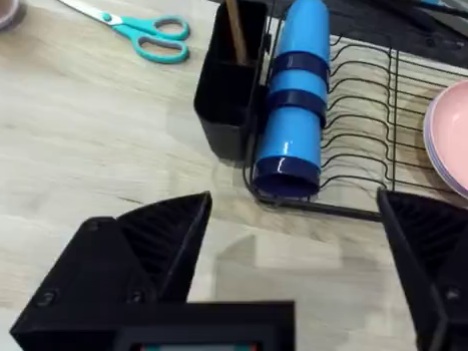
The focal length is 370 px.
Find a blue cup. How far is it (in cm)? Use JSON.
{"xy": [288, 164], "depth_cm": 37.7}
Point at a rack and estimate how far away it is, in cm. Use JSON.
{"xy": [386, 81], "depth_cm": 54.4}
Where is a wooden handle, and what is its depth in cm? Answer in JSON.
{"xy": [237, 21], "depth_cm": 39.6}
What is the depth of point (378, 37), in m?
1.639
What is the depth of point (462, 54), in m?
1.686
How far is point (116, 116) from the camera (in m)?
0.462
